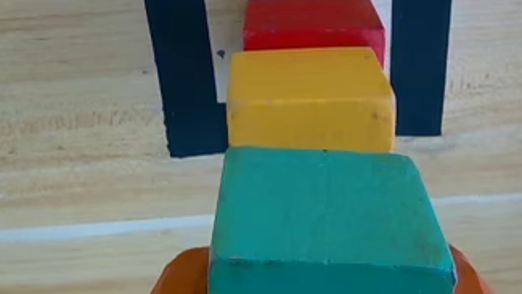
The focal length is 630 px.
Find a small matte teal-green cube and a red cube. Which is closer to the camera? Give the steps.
Small matte teal-green cube: pixel (331, 270), depth ≈ 10.5 cm
Red cube: pixel (278, 21), depth ≈ 18.3 cm
Compare the depths: 10.5 < 18.3
Closer to the camera: small matte teal-green cube
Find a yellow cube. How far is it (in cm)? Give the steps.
Location: (322, 97)
Opposite edges: (228, 99), (394, 99)
Apparent size = 394 − 228 = 166 px
Actual size ≈ 3.8 cm
Depth = focal length × actual size / apparent size = 630 × 3.8 / 166 = 14.4 cm
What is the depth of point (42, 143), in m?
0.236
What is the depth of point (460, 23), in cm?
21.3
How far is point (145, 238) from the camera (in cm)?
26.0
